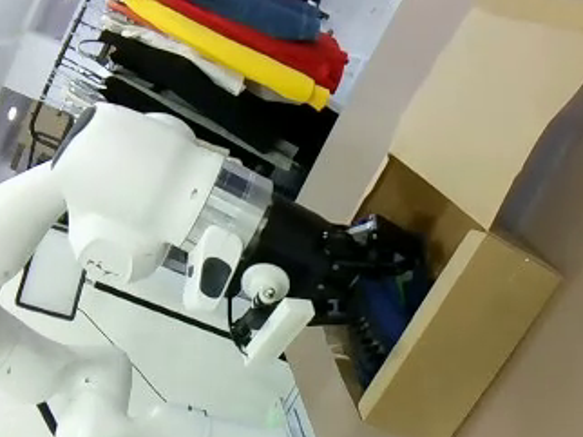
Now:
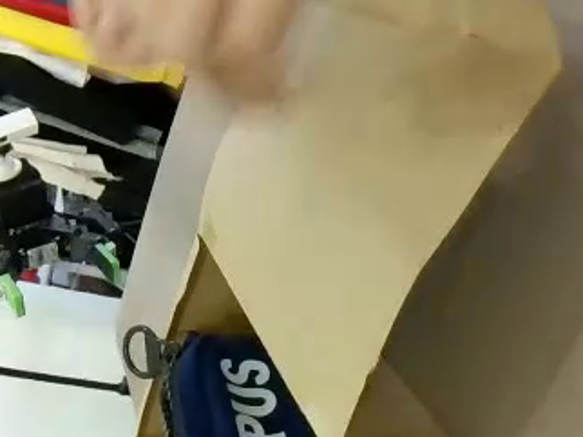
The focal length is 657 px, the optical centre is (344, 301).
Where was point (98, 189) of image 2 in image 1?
hidden
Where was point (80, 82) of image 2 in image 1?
[236, 91]
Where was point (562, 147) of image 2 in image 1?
out of view
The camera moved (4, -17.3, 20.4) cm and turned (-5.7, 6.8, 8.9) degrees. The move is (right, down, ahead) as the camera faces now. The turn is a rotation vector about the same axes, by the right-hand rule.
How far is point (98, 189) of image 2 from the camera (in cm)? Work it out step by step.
In image 1: hidden, so can't triangulate
Depth ≈ 183.0 cm
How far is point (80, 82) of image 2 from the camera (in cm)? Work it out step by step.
In image 1: (236, 91)
Lens distortion: too large to triangulate
Depth ≈ 159.5 cm
